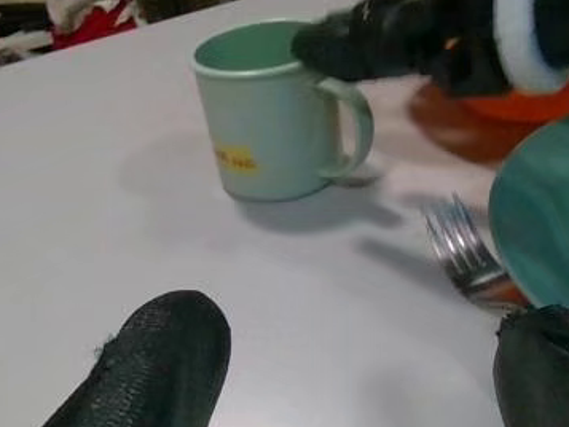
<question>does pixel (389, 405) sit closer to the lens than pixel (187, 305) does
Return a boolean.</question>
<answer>false</answer>
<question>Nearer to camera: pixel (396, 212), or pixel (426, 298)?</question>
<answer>pixel (426, 298)</answer>
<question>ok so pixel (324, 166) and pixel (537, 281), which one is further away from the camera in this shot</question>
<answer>pixel (324, 166)</answer>
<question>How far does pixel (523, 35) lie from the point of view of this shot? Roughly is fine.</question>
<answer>21 centimeters</answer>
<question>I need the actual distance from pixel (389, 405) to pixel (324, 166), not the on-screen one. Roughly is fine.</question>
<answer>16 centimeters</answer>
